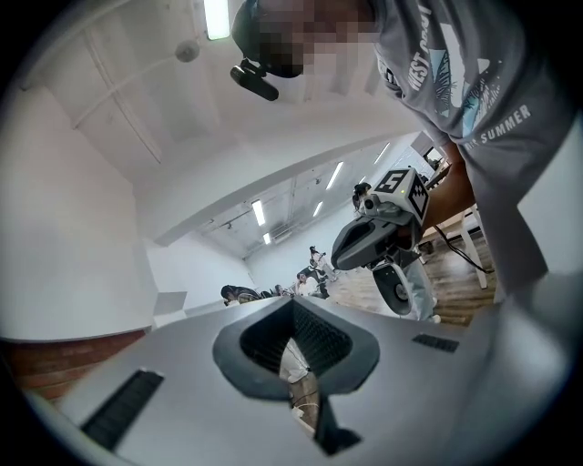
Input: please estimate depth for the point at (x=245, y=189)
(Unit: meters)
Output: 1.26 metres, roughly.
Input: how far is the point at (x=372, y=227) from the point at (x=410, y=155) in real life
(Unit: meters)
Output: Looks like 6.65 metres.
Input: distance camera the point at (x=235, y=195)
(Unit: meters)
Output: Somewhere near 1.24 metres.
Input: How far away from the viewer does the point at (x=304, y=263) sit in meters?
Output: About 5.21 metres from the camera.
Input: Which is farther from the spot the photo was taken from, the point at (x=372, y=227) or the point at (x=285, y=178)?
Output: Probably the point at (x=285, y=178).
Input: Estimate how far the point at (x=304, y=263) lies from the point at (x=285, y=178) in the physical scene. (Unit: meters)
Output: Looks like 4.19 metres.
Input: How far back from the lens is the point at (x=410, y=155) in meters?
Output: Maybe 3.99 metres.
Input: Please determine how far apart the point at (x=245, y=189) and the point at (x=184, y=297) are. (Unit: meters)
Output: It comes to 1.22 metres.
